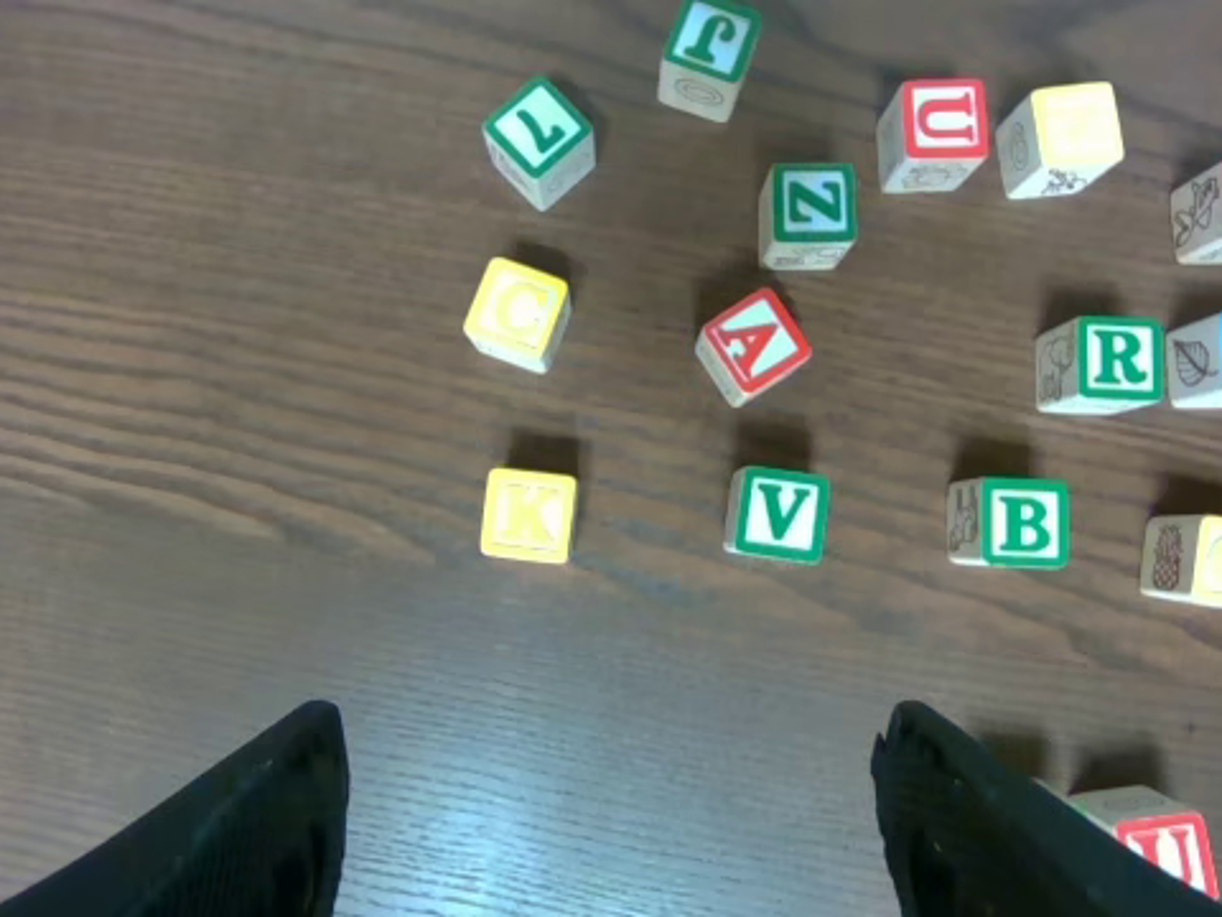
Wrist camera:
Question: To pass between the red-lettered cube @ (754, 347) and the small wooden cube @ (1060, 138) without going around either, which side of the small wooden cube @ (1060, 138) should the fingers skim past, right or left?
Answer: Left

Question: If a gripper meant to grasp the leftmost of the red-lettered cube @ (754, 347) or the small wooden cube @ (1060, 138) in the image slipped onto the other one, which did it end up grasping?
Answer: The small wooden cube

